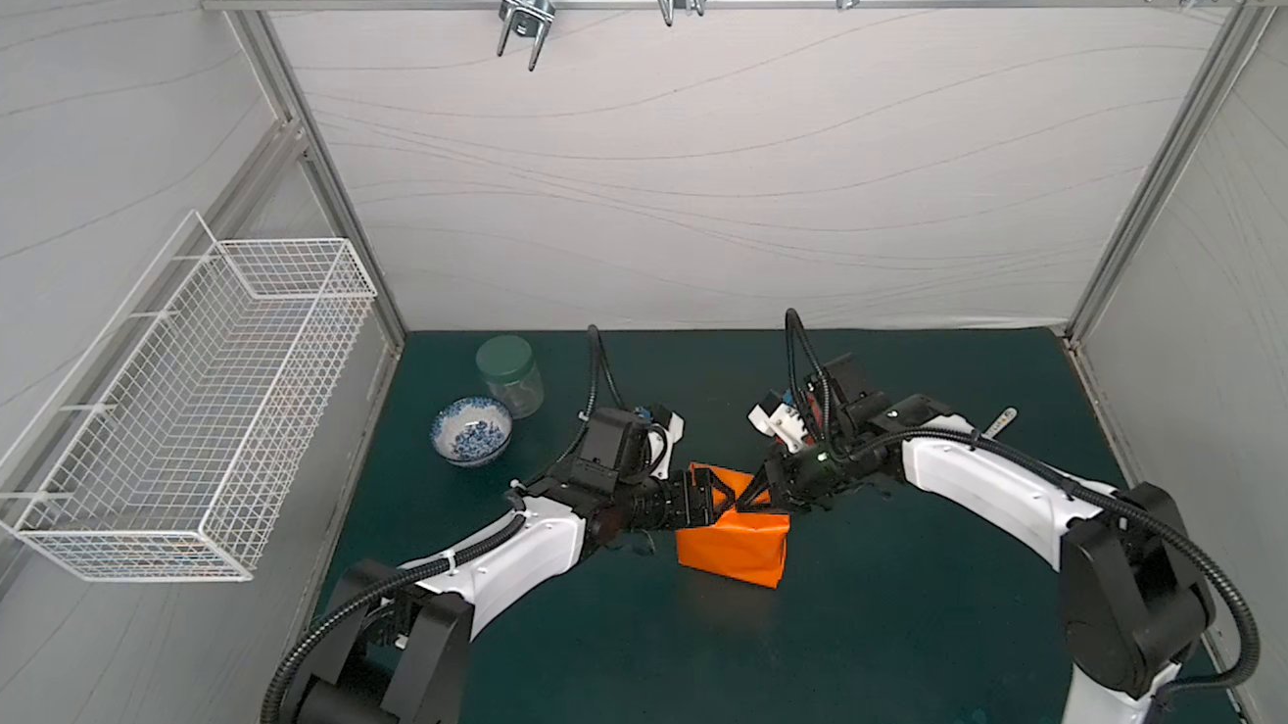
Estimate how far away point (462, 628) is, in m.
0.46
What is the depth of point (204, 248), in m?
0.77
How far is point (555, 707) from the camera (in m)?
0.84
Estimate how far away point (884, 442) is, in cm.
65.9
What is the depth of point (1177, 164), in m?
1.01
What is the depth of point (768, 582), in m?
0.95
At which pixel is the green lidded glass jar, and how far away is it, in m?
(507, 364), 1.056 m
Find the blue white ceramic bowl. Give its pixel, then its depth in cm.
(471, 431), 109.4 cm
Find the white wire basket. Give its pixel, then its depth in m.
(153, 454), 0.682 m
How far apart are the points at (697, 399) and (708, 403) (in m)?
0.02
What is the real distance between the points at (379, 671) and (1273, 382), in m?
0.98
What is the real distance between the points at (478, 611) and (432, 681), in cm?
4.8
